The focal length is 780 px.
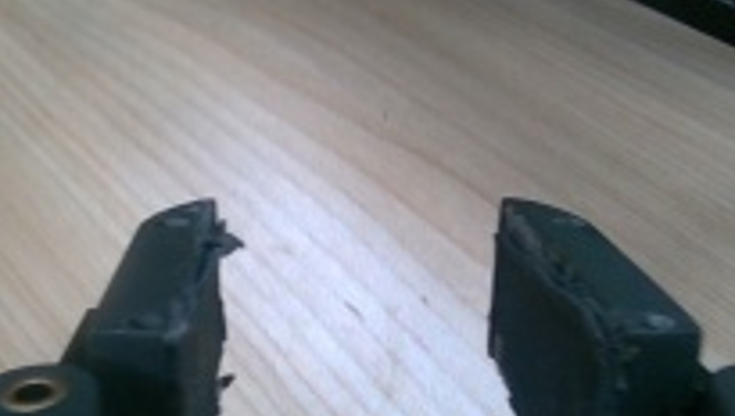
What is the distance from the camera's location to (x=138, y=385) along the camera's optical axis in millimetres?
71

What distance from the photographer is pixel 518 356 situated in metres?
0.095

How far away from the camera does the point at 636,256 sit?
0.638ft

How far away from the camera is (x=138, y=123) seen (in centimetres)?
22.7

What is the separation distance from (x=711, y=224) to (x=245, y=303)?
0.381ft

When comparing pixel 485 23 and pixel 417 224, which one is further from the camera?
pixel 485 23

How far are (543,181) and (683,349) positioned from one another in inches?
5.28

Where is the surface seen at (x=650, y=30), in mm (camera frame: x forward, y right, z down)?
(235, 81, -51)

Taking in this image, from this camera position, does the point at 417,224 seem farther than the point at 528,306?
Yes

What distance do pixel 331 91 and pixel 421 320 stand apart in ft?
0.254

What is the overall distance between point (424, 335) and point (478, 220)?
1.37 inches

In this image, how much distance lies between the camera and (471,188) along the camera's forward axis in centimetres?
20.8

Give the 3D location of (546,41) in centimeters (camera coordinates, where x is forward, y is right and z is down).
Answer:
(23.5, 5.2, -4.9)

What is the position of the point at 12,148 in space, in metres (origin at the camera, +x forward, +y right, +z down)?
(0.225, -0.107, -0.018)

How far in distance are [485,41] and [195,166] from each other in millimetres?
93

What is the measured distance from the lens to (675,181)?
20.5 centimetres

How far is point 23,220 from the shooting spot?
21.0 cm

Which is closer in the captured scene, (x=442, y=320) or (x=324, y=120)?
(x=442, y=320)

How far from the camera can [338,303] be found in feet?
0.628

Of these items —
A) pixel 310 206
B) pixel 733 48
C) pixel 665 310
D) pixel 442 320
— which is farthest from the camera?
pixel 733 48

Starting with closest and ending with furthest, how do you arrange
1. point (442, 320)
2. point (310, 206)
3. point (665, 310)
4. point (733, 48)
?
1. point (665, 310)
2. point (442, 320)
3. point (310, 206)
4. point (733, 48)

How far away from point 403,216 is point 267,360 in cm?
5.1

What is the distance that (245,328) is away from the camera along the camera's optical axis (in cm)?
18.9
